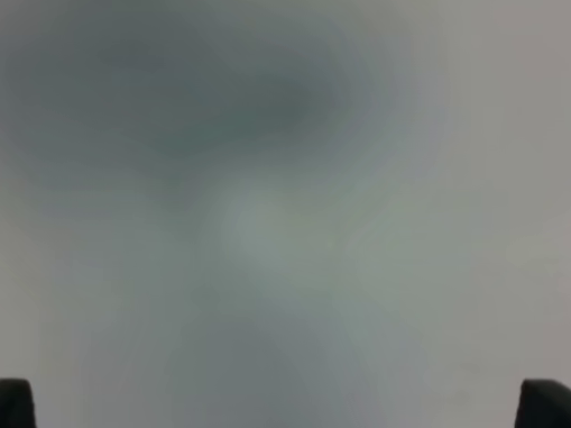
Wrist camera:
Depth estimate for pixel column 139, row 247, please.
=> 25.0 centimeters
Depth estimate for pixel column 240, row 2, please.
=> 23.3 centimeters
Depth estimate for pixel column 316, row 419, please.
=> 28.8 centimeters
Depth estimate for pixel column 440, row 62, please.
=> 25.4 centimeters
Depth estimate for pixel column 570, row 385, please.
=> 31.0 centimeters
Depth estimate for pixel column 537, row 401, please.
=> 11.3 centimeters
